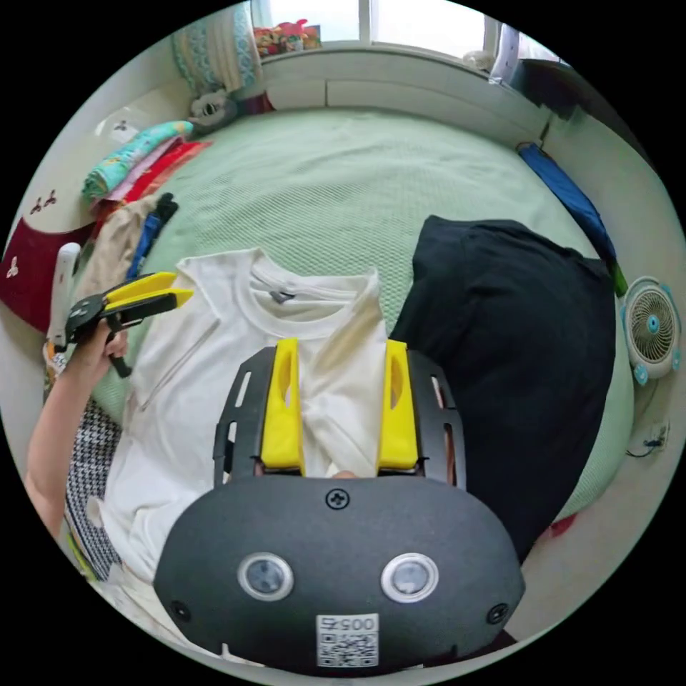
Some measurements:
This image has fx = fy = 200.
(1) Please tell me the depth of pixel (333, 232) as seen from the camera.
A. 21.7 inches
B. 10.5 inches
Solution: B
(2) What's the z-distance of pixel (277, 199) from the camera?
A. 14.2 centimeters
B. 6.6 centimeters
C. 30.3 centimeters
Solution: C
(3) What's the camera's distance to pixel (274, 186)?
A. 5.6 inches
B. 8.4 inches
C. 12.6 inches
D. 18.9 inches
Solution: C
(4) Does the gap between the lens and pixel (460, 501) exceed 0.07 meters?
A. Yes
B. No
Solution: B
